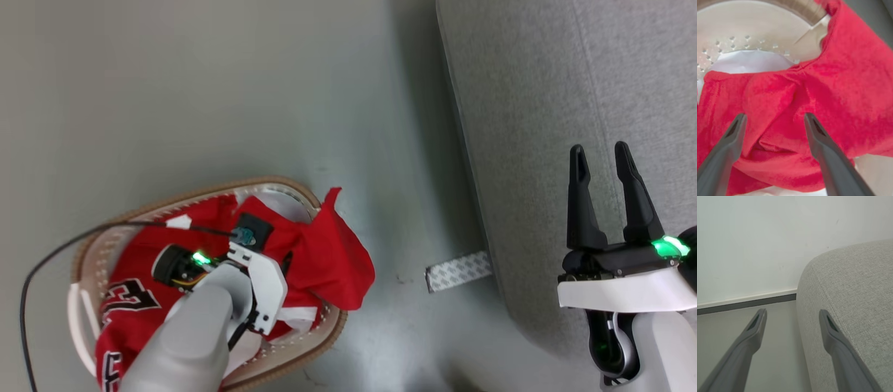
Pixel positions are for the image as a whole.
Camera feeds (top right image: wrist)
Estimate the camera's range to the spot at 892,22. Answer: 0.301 m.
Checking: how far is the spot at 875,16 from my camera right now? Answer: 0.307 m.
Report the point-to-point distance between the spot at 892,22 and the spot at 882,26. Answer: 0.017 m.
